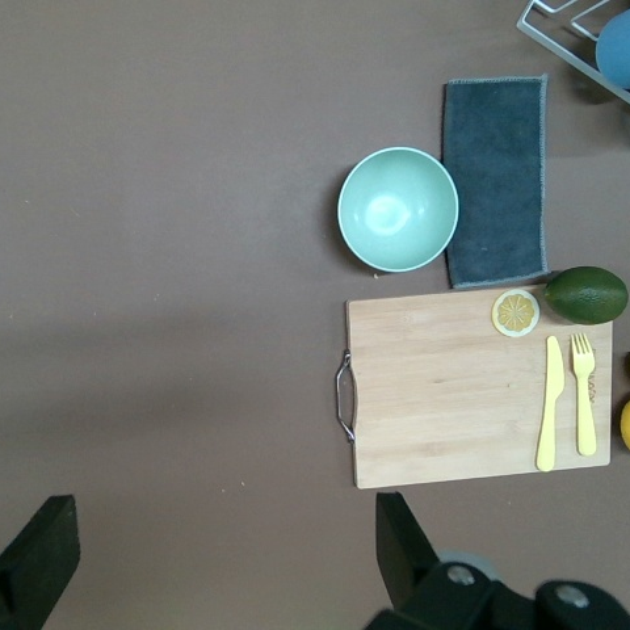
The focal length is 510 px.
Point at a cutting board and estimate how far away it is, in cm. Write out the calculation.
Pixel: (449, 390)
Edge pixels: (354, 394), (611, 373)
Apparent size = sqrt((611 - 354)^2 + (394 - 373)^2) = 258 px
True size: about 32.6 cm
Depth = focal length * true size / apparent size = 510 * 32.6 / 258 = 64.4 cm
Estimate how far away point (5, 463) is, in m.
0.616
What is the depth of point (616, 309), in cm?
55.9
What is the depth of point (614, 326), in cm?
63.5
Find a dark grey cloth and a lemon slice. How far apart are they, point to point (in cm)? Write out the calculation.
Dark grey cloth: pixel (492, 130), depth: about 59.3 cm
Lemon slice: pixel (516, 307), depth: about 61.0 cm
Offset in the image plane: about 21.1 cm
Depth offset = 61.0 - 59.3 = 1.7 cm
Total distance = sqrt(offset in the image plane^2 + depth offset^2) = sqrt(21.1^2 + 1.7^2) = 21.2 cm
